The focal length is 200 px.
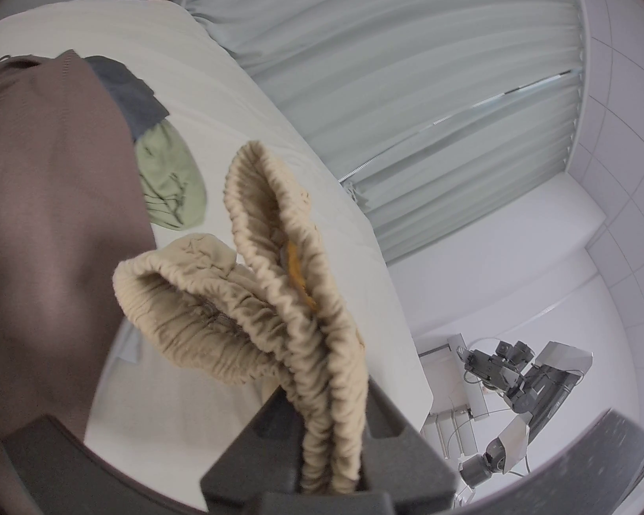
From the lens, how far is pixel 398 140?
1.174 metres

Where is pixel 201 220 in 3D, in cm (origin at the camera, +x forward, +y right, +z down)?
(23.7, -15.4, -4.8)

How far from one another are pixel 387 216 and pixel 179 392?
186.5 centimetres

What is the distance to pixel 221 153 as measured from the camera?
0.331m

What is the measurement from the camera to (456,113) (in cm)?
100.4

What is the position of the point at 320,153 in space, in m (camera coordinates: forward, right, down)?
(1.214, -0.012, -0.664)

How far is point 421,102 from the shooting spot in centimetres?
95.4

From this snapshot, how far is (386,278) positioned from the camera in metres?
1.243

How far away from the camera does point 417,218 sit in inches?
71.34

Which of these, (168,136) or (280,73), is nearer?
(168,136)

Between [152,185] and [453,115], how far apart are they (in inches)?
62.34

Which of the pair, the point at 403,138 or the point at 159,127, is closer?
the point at 159,127

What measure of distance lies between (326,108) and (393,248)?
1.556 metres

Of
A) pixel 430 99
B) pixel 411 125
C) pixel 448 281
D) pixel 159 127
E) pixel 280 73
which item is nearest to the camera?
pixel 159 127

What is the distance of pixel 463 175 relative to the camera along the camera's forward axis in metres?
1.437

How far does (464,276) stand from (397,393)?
188.0cm

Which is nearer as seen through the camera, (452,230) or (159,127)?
(159,127)

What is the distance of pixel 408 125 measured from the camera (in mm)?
1084

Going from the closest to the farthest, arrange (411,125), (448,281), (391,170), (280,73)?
(280,73)
(411,125)
(391,170)
(448,281)

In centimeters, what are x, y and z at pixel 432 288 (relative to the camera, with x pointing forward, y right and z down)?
(204.5, 119.6, 34.0)

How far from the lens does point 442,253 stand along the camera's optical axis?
207.4 centimetres

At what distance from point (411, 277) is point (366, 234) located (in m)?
1.168

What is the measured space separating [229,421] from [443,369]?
273.8 centimetres
